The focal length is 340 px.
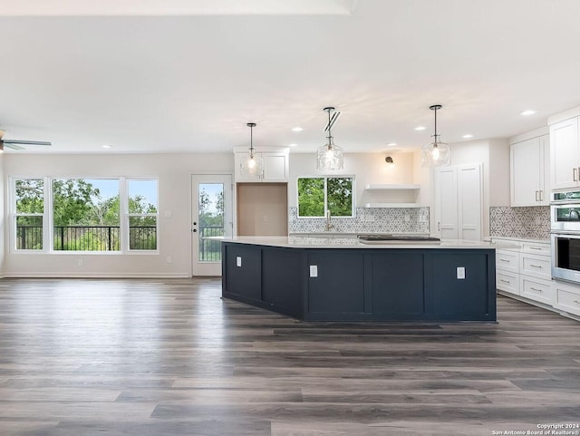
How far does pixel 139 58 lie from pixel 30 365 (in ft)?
8.48

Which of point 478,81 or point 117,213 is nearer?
point 478,81

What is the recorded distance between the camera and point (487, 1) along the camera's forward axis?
79.3 inches

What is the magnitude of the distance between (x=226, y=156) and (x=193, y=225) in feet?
5.00

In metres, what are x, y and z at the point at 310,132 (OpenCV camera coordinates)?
(0.31, -1.29, 5.18)

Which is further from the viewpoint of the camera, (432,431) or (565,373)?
(565,373)

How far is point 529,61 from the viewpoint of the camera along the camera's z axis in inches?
110

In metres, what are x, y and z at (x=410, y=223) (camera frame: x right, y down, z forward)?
(2.32, 0.10, 6.62)

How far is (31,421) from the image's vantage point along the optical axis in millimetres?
1971

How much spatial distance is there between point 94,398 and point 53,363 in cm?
84

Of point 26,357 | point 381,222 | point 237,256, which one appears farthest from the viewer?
point 381,222

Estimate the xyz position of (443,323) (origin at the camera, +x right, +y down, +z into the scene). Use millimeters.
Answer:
(1695, 1160, 3789)

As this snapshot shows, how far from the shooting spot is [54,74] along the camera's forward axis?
9.98ft

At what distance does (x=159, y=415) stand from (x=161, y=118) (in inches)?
139

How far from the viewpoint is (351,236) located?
6445 millimetres

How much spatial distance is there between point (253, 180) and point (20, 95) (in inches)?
139

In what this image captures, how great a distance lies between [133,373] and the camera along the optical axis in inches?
101

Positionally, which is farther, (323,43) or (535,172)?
(535,172)

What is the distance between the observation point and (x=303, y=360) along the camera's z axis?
110 inches

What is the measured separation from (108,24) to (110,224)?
5495mm

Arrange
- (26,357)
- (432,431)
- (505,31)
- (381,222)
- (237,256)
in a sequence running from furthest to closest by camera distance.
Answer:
(381,222), (237,256), (26,357), (505,31), (432,431)

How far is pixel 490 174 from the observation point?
5508mm

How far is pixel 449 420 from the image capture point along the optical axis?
1950mm
